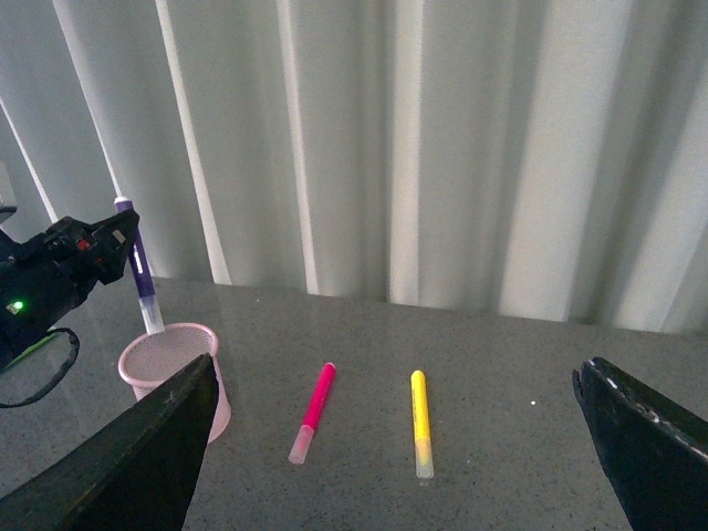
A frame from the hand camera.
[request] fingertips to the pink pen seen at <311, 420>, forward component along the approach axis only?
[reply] 24.4 cm
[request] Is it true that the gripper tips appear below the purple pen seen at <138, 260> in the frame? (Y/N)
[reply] Y
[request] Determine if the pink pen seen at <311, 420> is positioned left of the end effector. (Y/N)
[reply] Y
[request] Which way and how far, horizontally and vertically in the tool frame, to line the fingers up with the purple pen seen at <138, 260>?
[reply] 21.5 cm to the left, 13.2 cm down
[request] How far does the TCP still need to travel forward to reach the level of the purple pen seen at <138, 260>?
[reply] 29.2 cm
